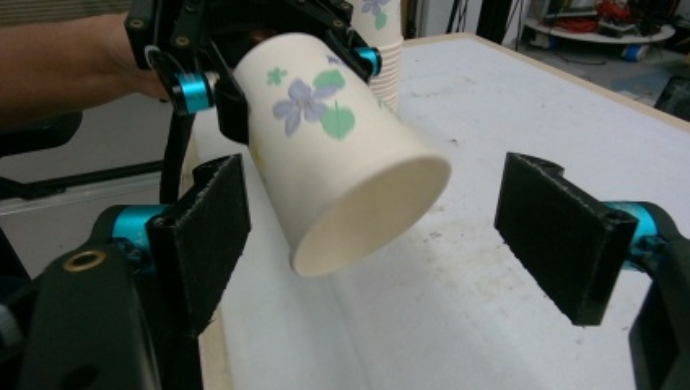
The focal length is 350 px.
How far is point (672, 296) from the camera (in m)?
0.062
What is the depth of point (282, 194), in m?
0.116
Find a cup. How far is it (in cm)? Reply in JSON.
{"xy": [353, 174], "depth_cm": 10.1}
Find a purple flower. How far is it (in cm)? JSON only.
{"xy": [303, 106], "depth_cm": 11.9}
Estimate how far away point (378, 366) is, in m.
0.196
